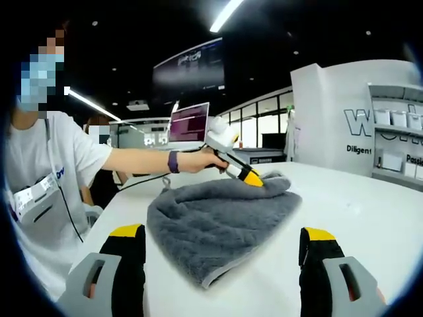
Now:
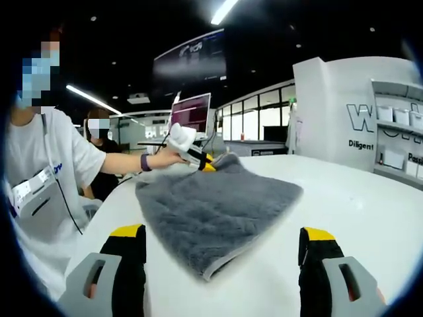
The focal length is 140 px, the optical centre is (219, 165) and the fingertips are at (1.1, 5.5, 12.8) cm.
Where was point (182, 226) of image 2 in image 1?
[183, 235]
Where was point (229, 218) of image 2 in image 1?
[229, 228]
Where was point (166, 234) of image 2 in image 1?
[167, 242]
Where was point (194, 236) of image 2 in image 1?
[194, 246]
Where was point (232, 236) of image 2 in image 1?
[232, 247]
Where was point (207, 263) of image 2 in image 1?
[206, 272]
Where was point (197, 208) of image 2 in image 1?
[198, 218]
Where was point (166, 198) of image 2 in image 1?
[168, 208]
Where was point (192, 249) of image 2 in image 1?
[192, 259]
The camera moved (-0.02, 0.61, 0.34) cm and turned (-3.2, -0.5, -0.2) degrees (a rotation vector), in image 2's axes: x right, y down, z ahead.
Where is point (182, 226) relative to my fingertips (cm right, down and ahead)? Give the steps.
In image 1: (183, 235)
Lens distortion: too large to triangulate
Depth by eye ≈ 18.7 cm
Right of the camera ≈ -5.5 cm
Down from the camera ≈ 9.1 cm
Offset = (right, down, depth) - fingertips = (-5.5, 9.1, 18.7) - (1.1, 5.5, 12.8) = (-6.6, 3.6, 5.9) cm
Would closing now pinch that exact spot? no
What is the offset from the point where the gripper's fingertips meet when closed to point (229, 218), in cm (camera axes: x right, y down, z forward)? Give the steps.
In image 1: (229, 228)
Lens distortion: small
Corrected for the turn = (229, 228) rotated by (3.2, 0.5, 0.2) degrees = (230, 219)
Parallax in x = 230 - 229 = 1 px, too small to triangulate
Depth by eye ≈ 21.4 cm
Right of the camera ≈ 1.6 cm
Down from the camera ≈ 8.6 cm
Offset = (right, down, depth) - fingertips = (1.6, 8.6, 21.4) - (1.1, 5.5, 12.8) = (0.5, 3.1, 8.6) cm
Would closing now pinch that exact spot? no
